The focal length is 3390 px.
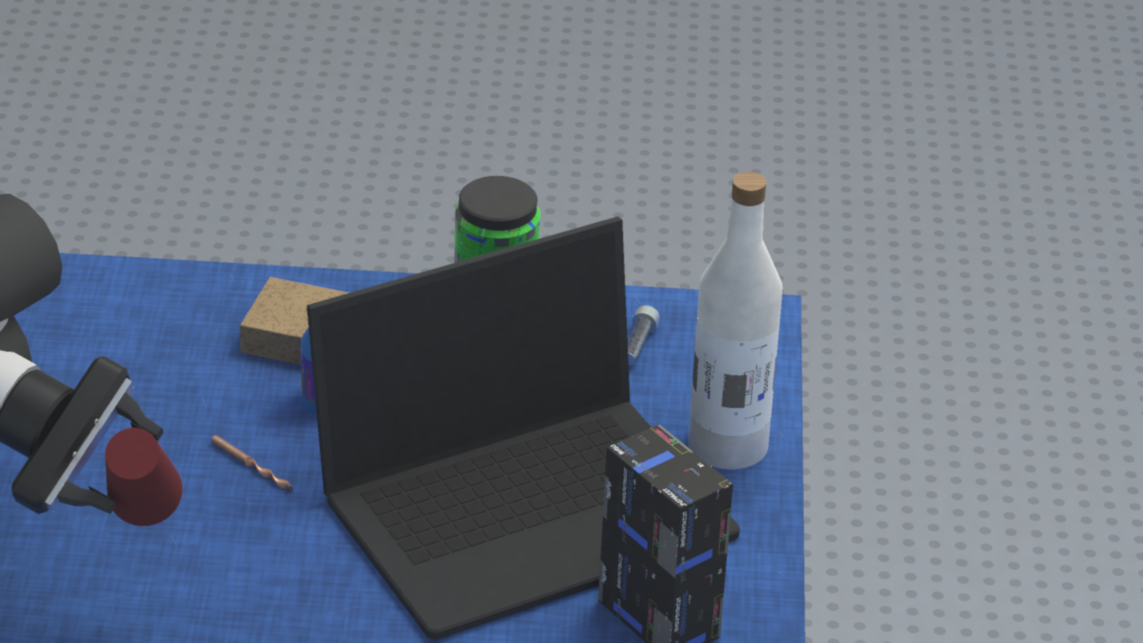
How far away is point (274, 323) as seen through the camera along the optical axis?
10.741 ft

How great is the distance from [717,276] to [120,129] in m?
2.369

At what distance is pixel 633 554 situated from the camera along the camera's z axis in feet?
9.643

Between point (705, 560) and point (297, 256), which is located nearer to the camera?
point (705, 560)

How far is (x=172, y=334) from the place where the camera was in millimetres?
3311

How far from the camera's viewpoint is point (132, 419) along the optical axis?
113.60 inches

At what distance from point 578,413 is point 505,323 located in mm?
138

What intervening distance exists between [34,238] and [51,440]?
0.566ft

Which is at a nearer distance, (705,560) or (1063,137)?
(705,560)

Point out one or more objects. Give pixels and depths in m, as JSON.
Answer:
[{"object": "bottle", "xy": [737, 338], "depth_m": 3.084}, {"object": "cup", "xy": [141, 478], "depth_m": 2.824}]

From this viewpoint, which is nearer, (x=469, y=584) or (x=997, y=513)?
(x=469, y=584)

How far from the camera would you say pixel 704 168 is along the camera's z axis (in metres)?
5.244

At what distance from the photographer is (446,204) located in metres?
5.138

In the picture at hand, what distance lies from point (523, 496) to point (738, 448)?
0.689ft

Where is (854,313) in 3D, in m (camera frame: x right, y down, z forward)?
(0.413, -0.012, 4.955)

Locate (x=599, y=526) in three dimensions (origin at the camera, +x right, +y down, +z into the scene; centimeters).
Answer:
(2.6, 18.7, 308.3)

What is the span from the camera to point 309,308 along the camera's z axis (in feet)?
9.889

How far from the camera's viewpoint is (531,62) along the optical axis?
17.943 ft
